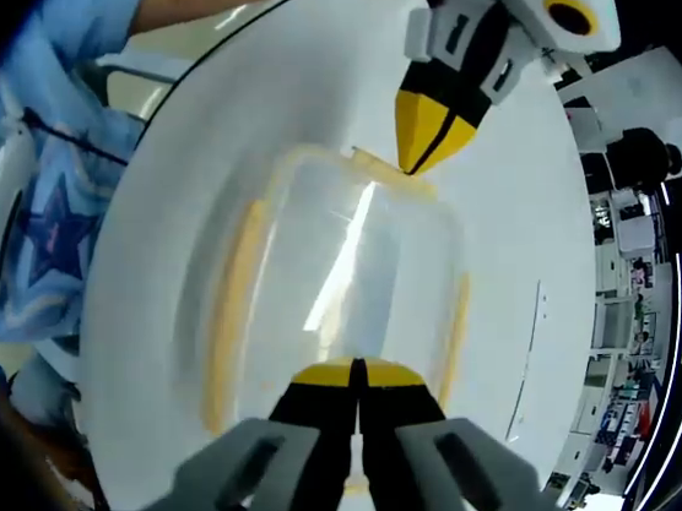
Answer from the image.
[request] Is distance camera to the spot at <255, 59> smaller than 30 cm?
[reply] yes
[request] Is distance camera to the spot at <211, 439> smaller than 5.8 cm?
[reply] no
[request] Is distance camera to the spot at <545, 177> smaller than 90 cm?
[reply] yes
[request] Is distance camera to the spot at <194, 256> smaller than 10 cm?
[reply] no
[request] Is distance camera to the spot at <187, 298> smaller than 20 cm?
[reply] yes
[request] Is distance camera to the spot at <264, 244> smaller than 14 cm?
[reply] no
